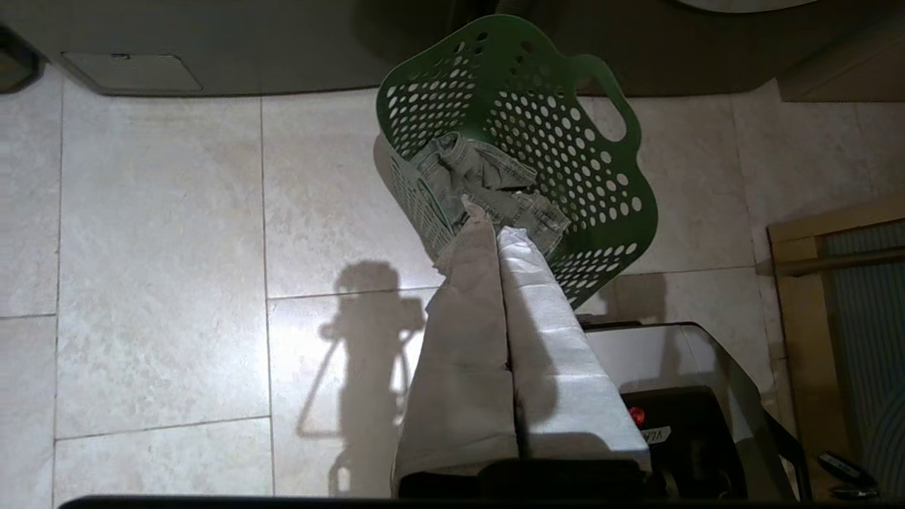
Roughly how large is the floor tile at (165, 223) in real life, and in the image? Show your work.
Physical size ≈ 57.4 cm
Edges: (162, 425), (168, 98)
Size in the image = √((168 - 162)² + (425 - 98)²) = 327 px
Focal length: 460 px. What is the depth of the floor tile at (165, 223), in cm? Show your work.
Depth = focal length · physical size / size in the image = 460 · 57.4 / 327 = 80.7 cm
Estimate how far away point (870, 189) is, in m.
1.029
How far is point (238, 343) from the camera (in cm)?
78.9
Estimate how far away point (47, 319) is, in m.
0.750
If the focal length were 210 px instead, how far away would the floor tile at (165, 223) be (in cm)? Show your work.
Depth = focal length · physical size / size in the image = 210 · 57.4 / 327 = 36.9 cm
